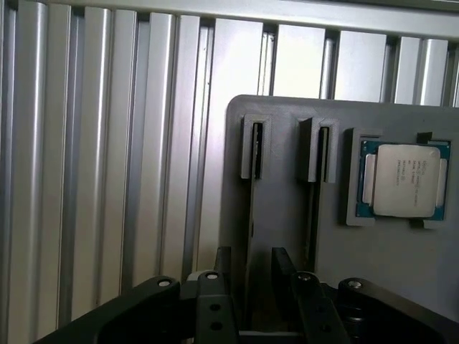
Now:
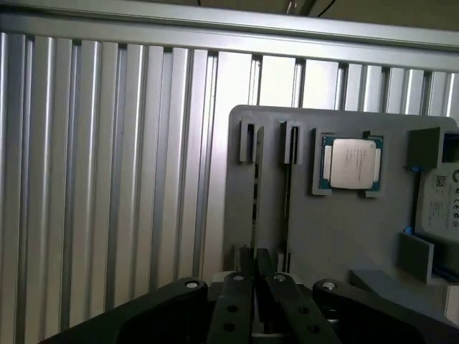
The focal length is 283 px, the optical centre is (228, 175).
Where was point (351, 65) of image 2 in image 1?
[404, 39]
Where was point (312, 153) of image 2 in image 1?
[347, 164]
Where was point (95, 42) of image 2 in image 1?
[42, 3]
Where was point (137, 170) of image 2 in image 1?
[101, 184]
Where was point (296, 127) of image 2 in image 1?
[327, 128]
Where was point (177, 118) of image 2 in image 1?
[156, 112]
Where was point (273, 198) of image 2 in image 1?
[289, 227]
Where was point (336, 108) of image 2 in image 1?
[381, 101]
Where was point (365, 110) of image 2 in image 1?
[422, 103]
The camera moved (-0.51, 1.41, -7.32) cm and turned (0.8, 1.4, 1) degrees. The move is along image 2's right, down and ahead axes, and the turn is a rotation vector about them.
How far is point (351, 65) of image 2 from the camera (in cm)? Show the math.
In image 1: (404, 39)
Lens distortion: small
Corrected for the turn = (404, 39) rotated by (-0.8, -1.4, -1) degrees = (391, 43)
Shift in x = 391 - 351 = 40 px
Pixels from centre = 391 - 228 = 163 px
Depth = (focal length · move right - pixels from centre · move ahead) / shift = (283 · (-0.51) - 163 · (-7.32)) / 40 = (-144.33 - (-1193.16)) / 40 = 1048.83 / 40 = 26.2 cm
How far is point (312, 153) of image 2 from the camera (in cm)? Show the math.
In image 1: (347, 164)
Lens distortion: small
Corrected for the turn = (347, 164) rotated by (-0.8, -1.4, -1) degrees = (339, 166)
Shift in x = 339 - 312 = 27 px
Pixels from centre = 339 - 228 = 111 px
Depth = (focal length · move right - pixels from centre · move ahead) / shift = (283 · (-0.51) - 111 · (-7.32)) / 27 = (-144.33 - (-812.52)) / 27 = 668.19 / 27 = 24.7 cm
